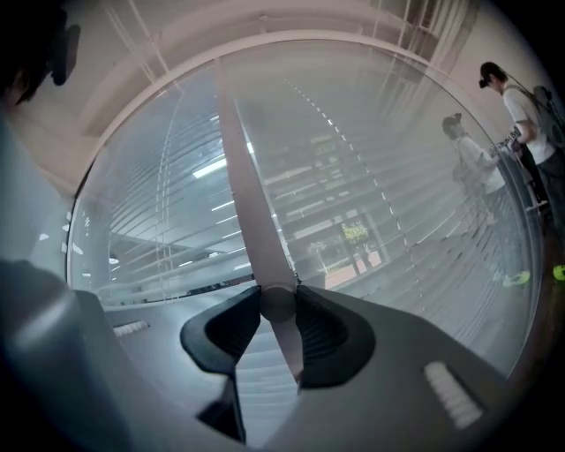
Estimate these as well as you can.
The distance from the camera to the small round blind knob at (276, 303) is 9.8 centimeters.
The depth of pixel (280, 297) is 9.8 centimeters.
Of pixel (288, 306) and pixel (327, 320), the shallower in depth is pixel (327, 320).
Pixel (275, 302) appears at a camera distance of 9.8 centimeters.
Pixel (323, 324) sits 6.3 centimeters from the camera.
